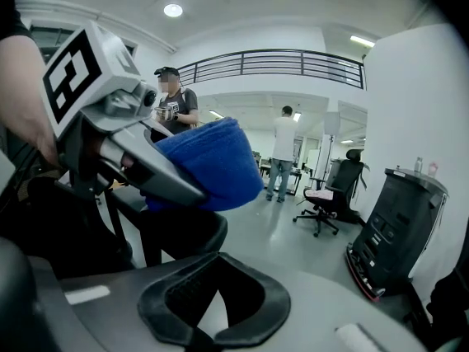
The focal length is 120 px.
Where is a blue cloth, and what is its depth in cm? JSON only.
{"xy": [214, 151], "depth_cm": 11.9}
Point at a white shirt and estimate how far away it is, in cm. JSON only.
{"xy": [286, 128], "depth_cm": 186.0}
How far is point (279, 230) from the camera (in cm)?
144.0
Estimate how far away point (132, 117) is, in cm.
11.0
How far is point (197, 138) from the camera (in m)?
0.120
